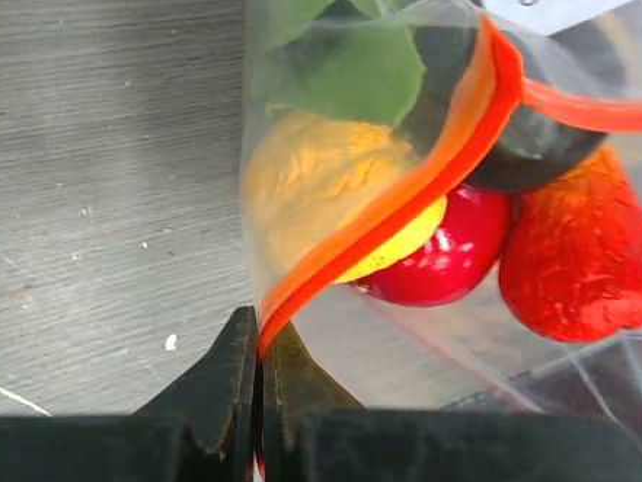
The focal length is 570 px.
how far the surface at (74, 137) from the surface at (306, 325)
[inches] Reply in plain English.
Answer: The real-world distance between the surface at (74, 137) and the surface at (306, 325) is approximately 6.8in.
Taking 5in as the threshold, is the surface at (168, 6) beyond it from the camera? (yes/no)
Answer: yes
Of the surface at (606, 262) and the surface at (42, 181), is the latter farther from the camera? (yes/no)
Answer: yes
